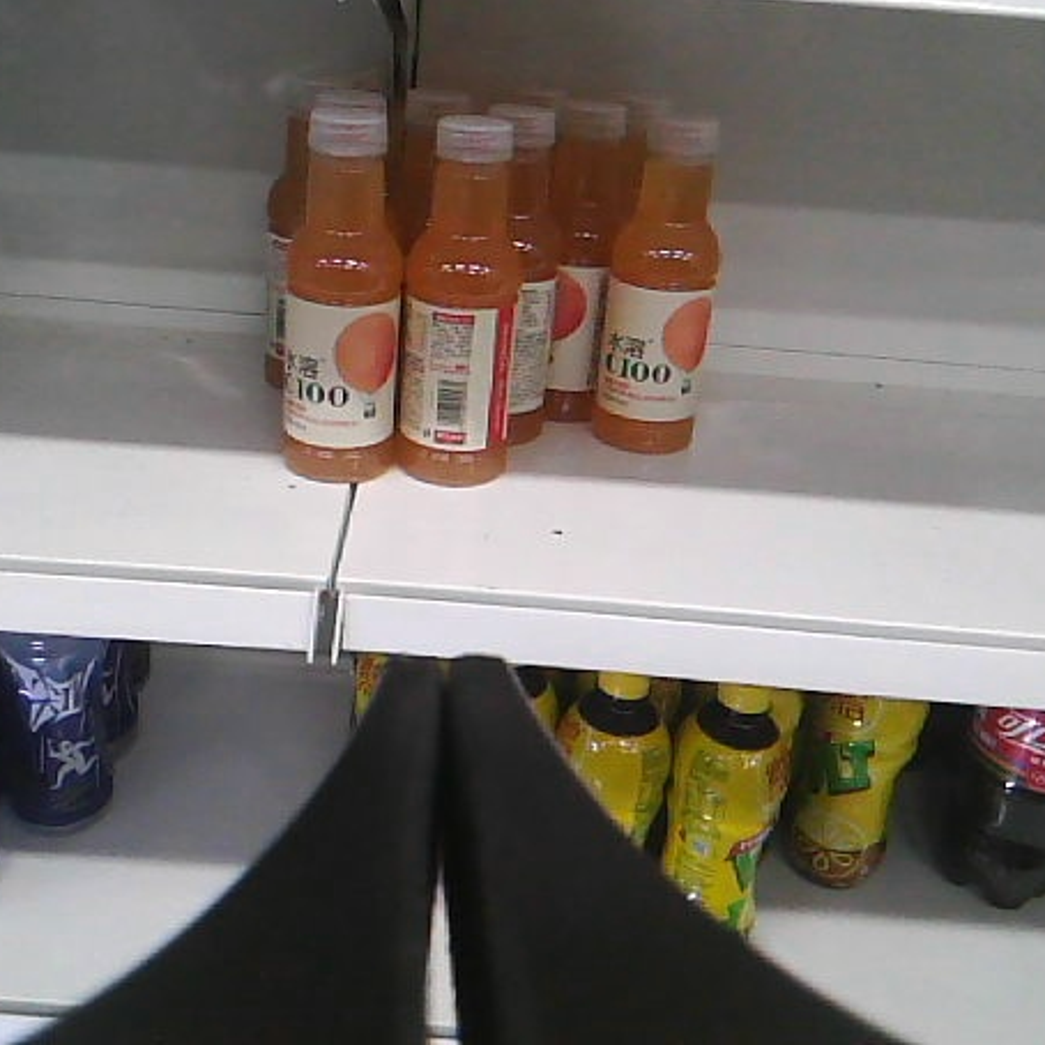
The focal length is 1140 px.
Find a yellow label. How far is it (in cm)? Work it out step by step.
Pixel: (728, 790)
Edge pixels: (671, 814), (765, 836)
Size in pixels = sqrt((765 - 671)**2 + (836 - 814)**2) = 97 px
Physical size ~ 5.4 cm
Distance = focal length * physical size / size in pixels = 1140 * 5.4 / 97 = 63.5 cm
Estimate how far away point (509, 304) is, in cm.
60.7
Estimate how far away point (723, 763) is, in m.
0.652
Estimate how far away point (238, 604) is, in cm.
54.0
